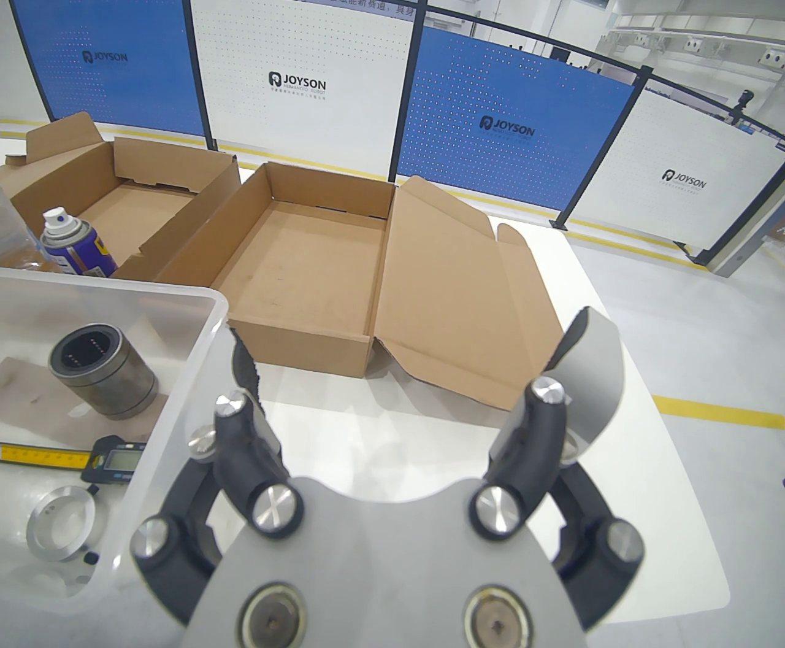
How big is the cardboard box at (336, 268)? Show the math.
Real size ≈ 48.3 cm
Edges: (189, 240), (554, 310)
Size in the image = √((554 - 189)² + (310 - 240)²) = 372 px
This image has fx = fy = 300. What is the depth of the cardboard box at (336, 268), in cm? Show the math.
Distance = focal length · real size / size in the image = 300 · 48.3 / 372 = 39.0 cm
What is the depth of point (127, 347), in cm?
21.7
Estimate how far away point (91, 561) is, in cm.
17.4
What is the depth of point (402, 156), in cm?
225.2
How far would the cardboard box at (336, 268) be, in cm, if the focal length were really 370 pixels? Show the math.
Distance = focal length · real size / size in the image = 370 · 48.3 / 372 = 48.0 cm
